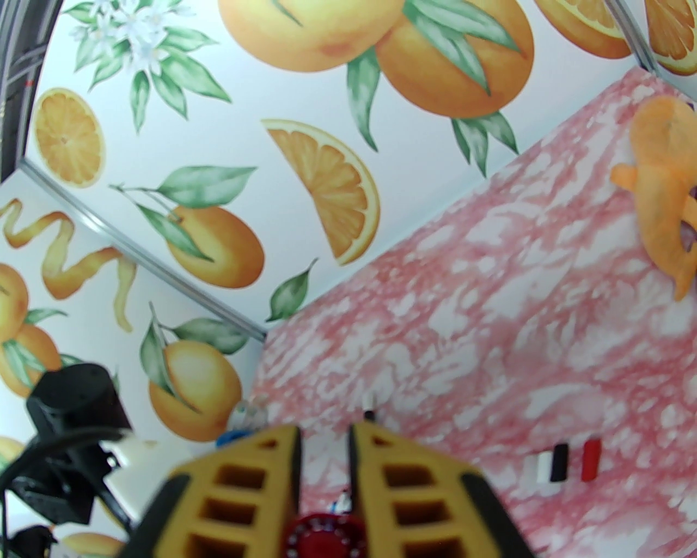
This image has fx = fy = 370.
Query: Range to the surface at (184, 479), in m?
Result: 0.057 m.
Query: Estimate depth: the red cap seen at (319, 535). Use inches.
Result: 2.1 in.
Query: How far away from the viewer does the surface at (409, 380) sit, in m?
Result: 0.477 m.
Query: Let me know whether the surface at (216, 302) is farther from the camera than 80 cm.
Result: Yes.
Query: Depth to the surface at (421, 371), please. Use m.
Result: 0.468 m.
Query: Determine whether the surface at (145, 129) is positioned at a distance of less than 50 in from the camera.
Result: Yes.
